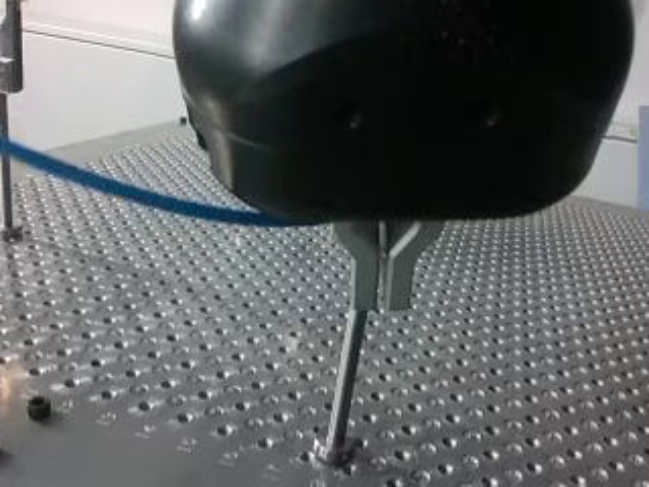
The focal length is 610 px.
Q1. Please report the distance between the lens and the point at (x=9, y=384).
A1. 29.3 centimetres

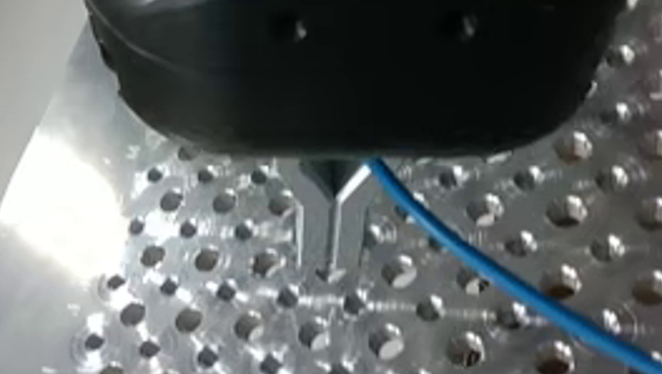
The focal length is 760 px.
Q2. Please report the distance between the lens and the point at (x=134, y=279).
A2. 22.6 centimetres

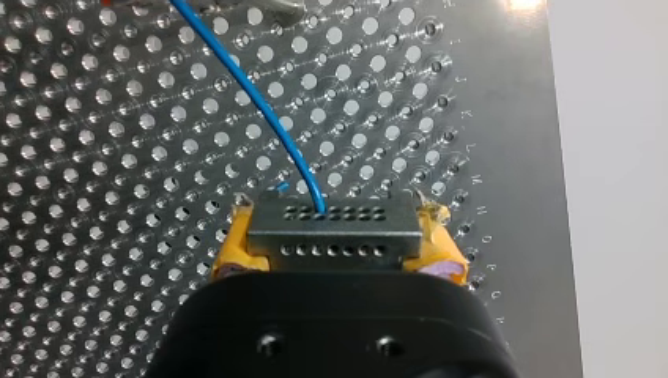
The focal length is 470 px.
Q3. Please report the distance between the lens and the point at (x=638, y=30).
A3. 29.3 centimetres

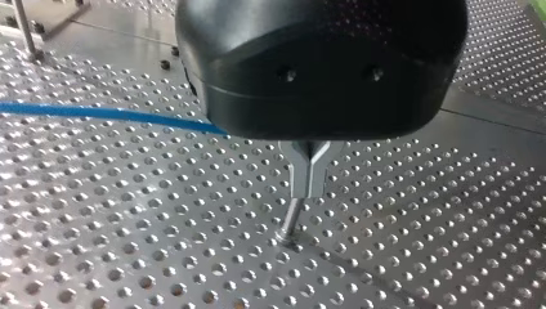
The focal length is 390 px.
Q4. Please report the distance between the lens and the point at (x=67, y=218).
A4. 26.9 centimetres

